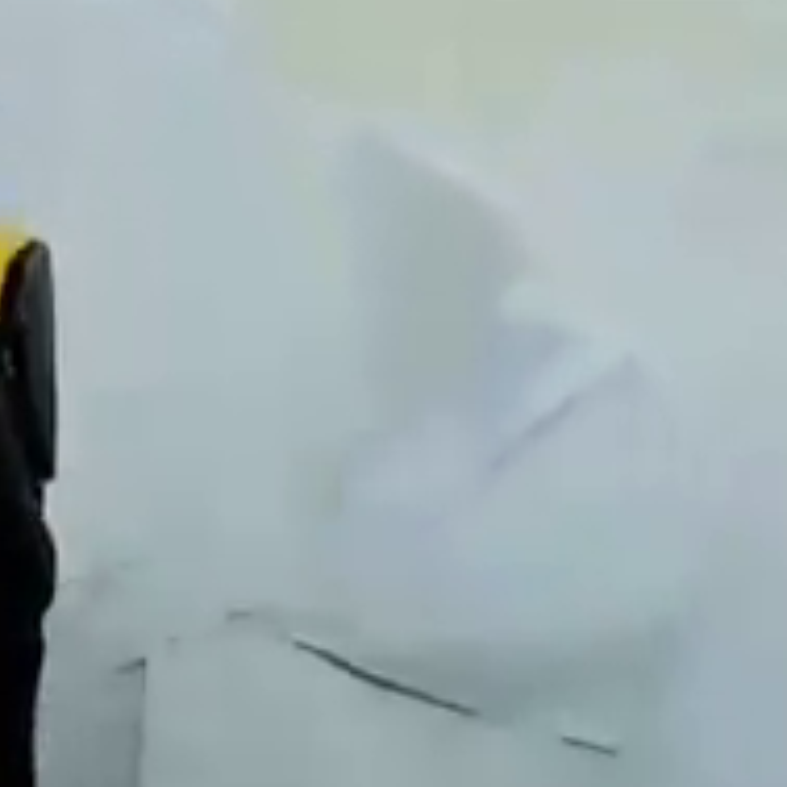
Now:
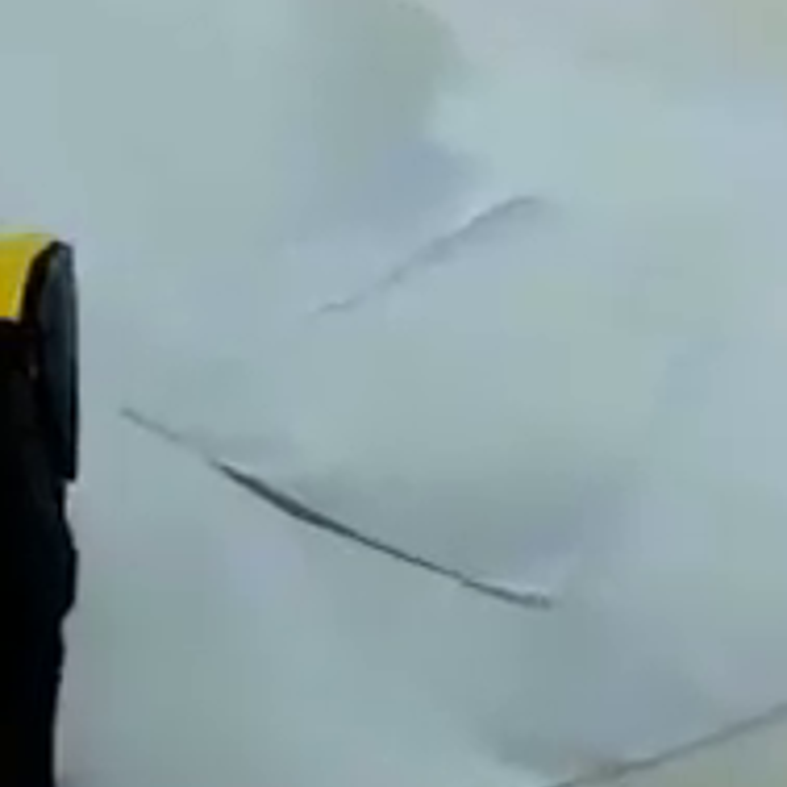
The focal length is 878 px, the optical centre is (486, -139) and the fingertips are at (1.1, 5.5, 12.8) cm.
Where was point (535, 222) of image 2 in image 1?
[595, 369]
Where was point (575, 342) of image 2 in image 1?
[636, 487]
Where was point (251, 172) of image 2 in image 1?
[307, 361]
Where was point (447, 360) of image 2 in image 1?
[509, 522]
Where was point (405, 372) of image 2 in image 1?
[469, 538]
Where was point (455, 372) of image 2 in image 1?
[518, 533]
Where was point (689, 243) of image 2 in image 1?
[750, 363]
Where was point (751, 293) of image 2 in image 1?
out of view
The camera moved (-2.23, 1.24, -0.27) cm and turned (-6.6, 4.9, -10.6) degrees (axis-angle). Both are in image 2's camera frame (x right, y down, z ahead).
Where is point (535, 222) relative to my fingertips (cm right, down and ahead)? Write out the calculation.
Same point in image 1: (595, 369)
Lens distortion: significant, but it mostly cancels in the depth
With the camera's turn undone = (595, 369) rotated by (6.6, -4.9, 10.6) degrees = (435, 245)
Parallax in x = 435 − 535 = -100 px
Pixels from centre = 435 − 486 = -51 px
Depth = (focal length × move right − pixels from centre × move ahead) ÷ parallax = (878 × (-2.23) − (-51) × (-0.27)) ÷ (-100) = (-1957.94 − 13.77) ÷ (-100) = -1971.71 ÷ (-100) = 19.7 cm
Right of the camera ≈ 1.2 cm
Down from the camera ≈ 8.6 cm
From the fingertips = (right, down, depth) − fingertips = (1.2, 8.6, 19.7) − (1.1, 5.5, 12.8) = (0.1, 3.1, 6.9) cm
If I closed now, would that point be between the fingertips? no
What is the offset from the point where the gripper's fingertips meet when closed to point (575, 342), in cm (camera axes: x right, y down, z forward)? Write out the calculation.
Same point in image 1: (636, 487)
Lens distortion: significant, but it mostly cancels in the depth
With the camera's turn undone = (636, 487) rotated by (6.6, -4.9, 10.6) degrees = (453, 352)
Parallax in x = 453 − 575 = -122 px
Pixels from centre = 453 − 486 = -33 px
Depth = (focal length × move right − pixels from centre × move ahead) ÷ parallax = (878 × (-2.23) − (-33) × (-0.27)) ÷ (-122) = (-1957.94 − 8.91) ÷ (-122) = -1966.85 ÷ (-122) = 16.1 cm
Right of the camera ≈ 1.8 cm
Down from the camera ≈ 9.9 cm
From the fingertips = (right, down, depth) − fingertips = (1.8, 9.9, 16.1) − (1.1, 5.5, 12.8) = (0.7, 4.4, 3.3) cm
If I closed now, would that point be between the fingertips? no
